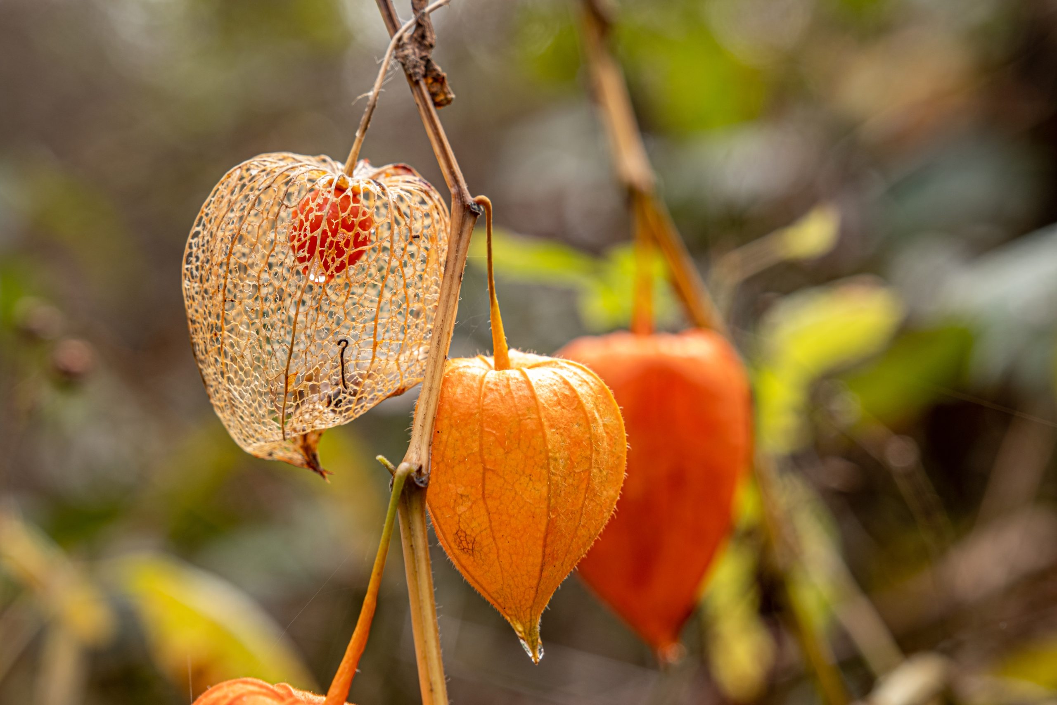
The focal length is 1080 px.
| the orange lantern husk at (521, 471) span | 0.064 m. |
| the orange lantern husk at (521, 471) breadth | 0.027 m. |
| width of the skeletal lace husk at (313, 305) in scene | 0.039 m. |
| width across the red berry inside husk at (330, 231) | 0.014 m. |
